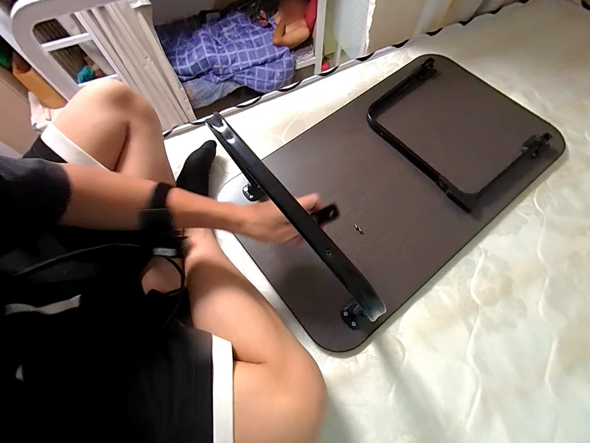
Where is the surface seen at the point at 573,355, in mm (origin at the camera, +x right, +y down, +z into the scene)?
(428, 206, 395)

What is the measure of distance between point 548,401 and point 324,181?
48.7 centimetres

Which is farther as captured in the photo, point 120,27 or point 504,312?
point 120,27

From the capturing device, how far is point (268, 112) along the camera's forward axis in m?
0.61

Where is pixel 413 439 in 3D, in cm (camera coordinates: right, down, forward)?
(16.8, 30.7, 36.3)

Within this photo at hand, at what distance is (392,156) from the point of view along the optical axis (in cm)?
54.6

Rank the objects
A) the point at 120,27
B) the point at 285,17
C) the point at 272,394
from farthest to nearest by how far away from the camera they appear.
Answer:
the point at 285,17 → the point at 120,27 → the point at 272,394

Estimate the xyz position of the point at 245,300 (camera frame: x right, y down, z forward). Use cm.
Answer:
(-7.3, 11.6, 38.0)

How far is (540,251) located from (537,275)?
49 mm

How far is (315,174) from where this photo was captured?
53.7 cm

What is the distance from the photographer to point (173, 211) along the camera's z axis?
33.5 cm

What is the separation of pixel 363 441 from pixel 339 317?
0.542ft

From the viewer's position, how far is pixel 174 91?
189.3 centimetres

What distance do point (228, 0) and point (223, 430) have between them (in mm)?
2841

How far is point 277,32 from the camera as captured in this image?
207.0 centimetres

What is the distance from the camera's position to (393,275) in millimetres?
456

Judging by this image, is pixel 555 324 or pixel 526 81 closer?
pixel 555 324

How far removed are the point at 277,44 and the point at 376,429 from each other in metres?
2.45

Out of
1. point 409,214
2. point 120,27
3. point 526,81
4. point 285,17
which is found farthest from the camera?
point 285,17

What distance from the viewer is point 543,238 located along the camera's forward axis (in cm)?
48.4

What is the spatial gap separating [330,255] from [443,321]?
0.32 metres

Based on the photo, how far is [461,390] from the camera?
0.39 metres

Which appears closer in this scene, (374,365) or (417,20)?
(374,365)
